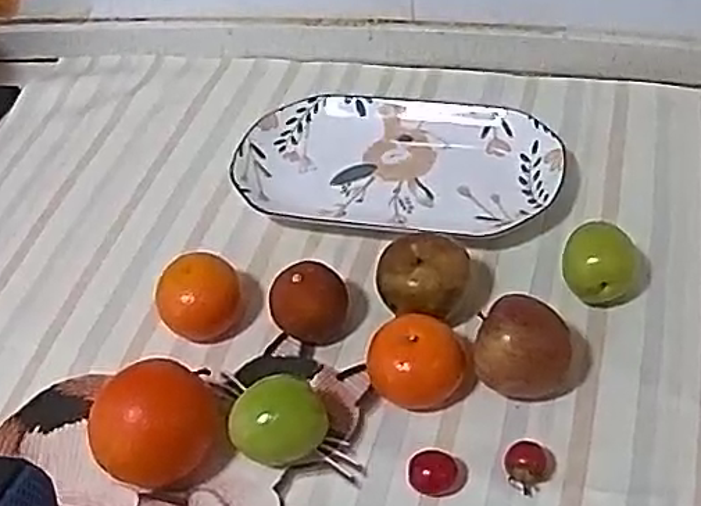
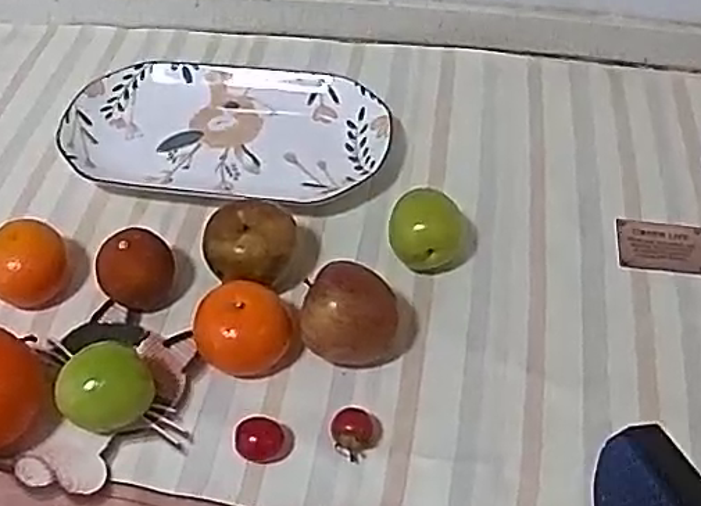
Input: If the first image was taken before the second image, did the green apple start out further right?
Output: Yes
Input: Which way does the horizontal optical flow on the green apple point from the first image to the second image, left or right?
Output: Left
